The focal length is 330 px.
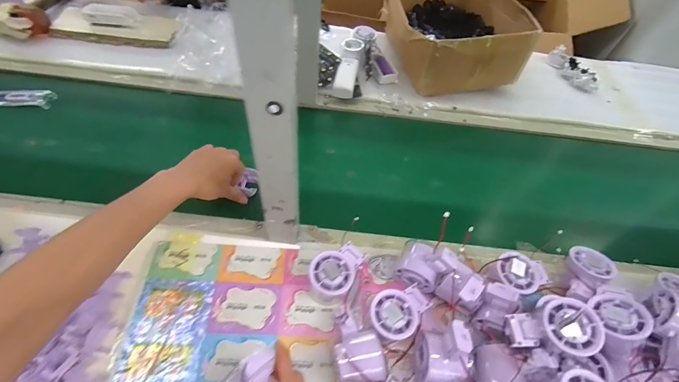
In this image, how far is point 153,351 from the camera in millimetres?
394

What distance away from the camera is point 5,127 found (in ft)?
1.993

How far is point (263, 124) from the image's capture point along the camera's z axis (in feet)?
0.977

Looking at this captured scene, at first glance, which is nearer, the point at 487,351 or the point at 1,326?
the point at 1,326

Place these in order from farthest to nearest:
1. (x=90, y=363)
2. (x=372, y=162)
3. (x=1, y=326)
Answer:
(x=372, y=162) > (x=90, y=363) > (x=1, y=326)

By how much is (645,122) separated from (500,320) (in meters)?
0.696

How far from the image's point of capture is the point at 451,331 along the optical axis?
37.5cm

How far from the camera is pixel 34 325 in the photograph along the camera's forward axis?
25.9cm

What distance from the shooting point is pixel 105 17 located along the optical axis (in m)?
0.754

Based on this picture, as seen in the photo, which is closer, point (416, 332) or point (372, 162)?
point (416, 332)

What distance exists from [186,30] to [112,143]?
0.298 m

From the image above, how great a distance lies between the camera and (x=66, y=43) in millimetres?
727

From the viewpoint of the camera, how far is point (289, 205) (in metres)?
0.423

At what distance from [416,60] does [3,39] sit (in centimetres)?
93.4

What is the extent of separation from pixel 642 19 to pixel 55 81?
1.485 meters

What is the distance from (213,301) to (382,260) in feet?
0.806

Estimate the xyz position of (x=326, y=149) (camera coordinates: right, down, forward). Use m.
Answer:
(-0.025, -0.080, 0.636)

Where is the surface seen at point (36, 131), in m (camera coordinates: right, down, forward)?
(-0.565, -0.111, 0.594)

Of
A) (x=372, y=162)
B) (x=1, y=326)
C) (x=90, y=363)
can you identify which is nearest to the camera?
(x=1, y=326)

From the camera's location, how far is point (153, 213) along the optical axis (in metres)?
0.373

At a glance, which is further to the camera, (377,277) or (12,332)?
(377,277)

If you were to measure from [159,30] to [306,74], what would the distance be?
0.470m

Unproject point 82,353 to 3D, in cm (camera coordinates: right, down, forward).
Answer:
(-30.2, 19.0, 37.9)
